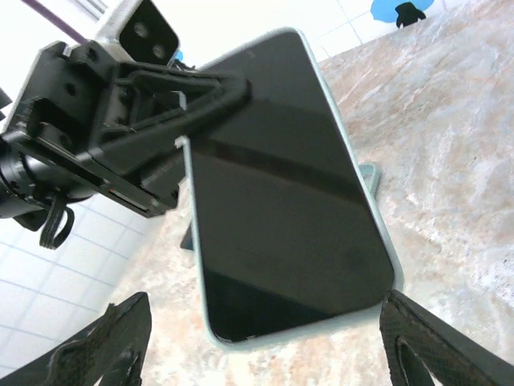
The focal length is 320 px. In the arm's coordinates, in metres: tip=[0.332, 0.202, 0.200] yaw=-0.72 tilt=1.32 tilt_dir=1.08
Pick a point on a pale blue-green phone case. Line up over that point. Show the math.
Pale blue-green phone case: at (297, 336)
Where the gripper would land: (296, 323)
Gap right in the picture: about -0.002 m
Gap up in the picture: about -0.003 m
Picture right, in the arm's axes = (cos(yaw), sin(yaw)) = (cos(-0.72), sin(-0.72)) = (0.752, -0.659)
Picture up, in the arm's axes = (-sin(yaw), cos(yaw)) = (0.659, 0.752)
Move = gap right * picture right + gap up * picture up = -0.002 * (0.752, -0.659) + (-0.003) * (0.659, 0.752) = (-0.003, -0.001) m
Goal = tip + move = (0.332, 0.202) + (-0.003, -0.001) = (0.329, 0.201) m
Length of the move = sqrt((-0.003)^2 + (-0.001)^2) = 0.003 m
Lined up before moving (within 0.02 m)? 0.003 < 0.02, so yes
